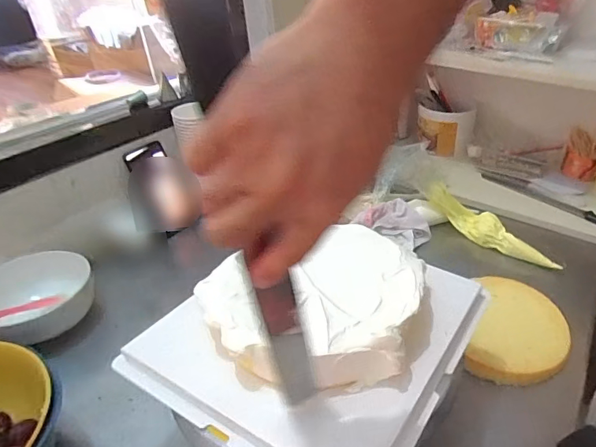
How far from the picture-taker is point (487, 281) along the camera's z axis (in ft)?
2.123

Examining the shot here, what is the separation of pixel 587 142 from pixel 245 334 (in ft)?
3.029

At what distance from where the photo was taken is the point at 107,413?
55.7 cm

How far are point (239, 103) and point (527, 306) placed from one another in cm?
58.1

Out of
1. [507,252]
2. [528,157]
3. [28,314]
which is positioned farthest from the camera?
[528,157]

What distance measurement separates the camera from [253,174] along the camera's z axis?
0.676ft

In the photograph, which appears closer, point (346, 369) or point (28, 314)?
point (346, 369)

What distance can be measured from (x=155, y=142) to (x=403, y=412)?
68.3cm

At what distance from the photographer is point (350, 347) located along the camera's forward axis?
35.5 cm

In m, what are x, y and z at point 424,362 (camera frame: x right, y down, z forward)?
(0.119, 0.130, 0.387)

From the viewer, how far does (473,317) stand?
0.443 m

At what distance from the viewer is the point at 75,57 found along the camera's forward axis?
5.643 feet

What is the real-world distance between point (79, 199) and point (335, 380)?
1.899ft

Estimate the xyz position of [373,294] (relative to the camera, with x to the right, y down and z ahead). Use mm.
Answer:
(74, 68, 406)

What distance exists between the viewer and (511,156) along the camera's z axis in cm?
96.7

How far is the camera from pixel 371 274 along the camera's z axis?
42.9 cm

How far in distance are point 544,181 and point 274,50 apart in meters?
0.903

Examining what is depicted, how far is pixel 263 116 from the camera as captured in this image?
0.197m

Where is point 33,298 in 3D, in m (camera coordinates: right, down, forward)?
(-0.369, 0.109, 0.695)

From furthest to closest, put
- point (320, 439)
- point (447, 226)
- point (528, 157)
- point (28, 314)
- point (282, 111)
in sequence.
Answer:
point (528, 157) > point (447, 226) > point (28, 314) > point (320, 439) > point (282, 111)

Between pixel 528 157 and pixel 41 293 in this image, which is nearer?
pixel 41 293

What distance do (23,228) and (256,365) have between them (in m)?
0.509

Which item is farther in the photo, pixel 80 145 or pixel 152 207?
pixel 152 207
